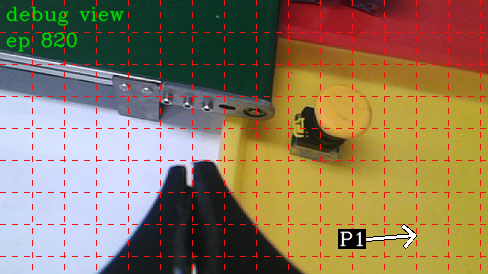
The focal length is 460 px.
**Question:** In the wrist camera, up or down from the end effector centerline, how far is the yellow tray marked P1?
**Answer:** 160 mm down.

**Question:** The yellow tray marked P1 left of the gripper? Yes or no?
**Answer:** No.

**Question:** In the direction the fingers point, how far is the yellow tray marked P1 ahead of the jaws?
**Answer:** 182 mm.

